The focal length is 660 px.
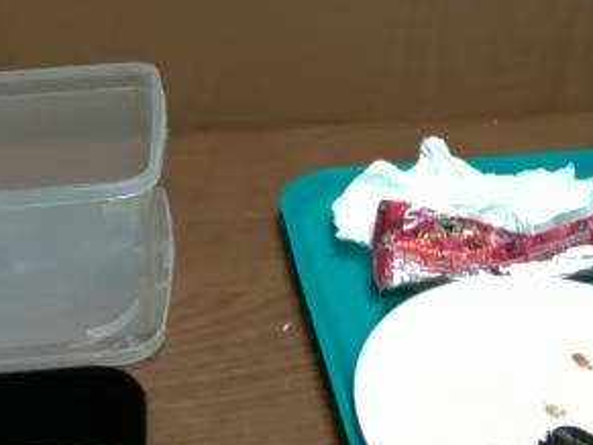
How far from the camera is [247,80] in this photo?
58.8cm

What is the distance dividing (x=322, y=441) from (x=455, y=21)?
0.410 metres

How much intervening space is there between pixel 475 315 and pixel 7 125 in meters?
0.322

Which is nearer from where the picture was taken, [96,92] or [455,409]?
[455,409]

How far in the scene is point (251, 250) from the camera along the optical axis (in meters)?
0.439

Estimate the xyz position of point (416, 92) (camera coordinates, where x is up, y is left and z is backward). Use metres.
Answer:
(0.118, -0.107, -0.616)

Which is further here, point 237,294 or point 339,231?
point 339,231

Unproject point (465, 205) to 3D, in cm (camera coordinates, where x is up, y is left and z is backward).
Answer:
(1.1, -10.6, -43.4)

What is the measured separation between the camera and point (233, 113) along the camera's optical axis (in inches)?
23.74

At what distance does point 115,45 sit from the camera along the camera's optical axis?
55.6cm

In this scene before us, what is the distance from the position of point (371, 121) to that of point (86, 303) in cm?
36.5

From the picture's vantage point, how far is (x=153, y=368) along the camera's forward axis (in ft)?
1.125

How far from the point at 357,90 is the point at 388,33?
56 mm

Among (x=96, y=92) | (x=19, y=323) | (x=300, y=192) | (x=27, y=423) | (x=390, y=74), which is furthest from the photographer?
(x=390, y=74)

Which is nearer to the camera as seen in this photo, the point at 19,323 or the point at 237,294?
the point at 19,323

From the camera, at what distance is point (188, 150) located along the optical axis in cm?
57.5

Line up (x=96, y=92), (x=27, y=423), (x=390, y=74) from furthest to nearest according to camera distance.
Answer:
1. (x=390, y=74)
2. (x=96, y=92)
3. (x=27, y=423)

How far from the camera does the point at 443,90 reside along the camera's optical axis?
2.027 ft

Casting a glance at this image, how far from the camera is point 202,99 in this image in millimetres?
592

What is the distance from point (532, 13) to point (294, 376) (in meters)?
0.413

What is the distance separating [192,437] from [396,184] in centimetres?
23.1

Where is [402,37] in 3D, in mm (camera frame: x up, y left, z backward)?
(160, -90, -586)

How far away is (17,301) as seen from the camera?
0.325m
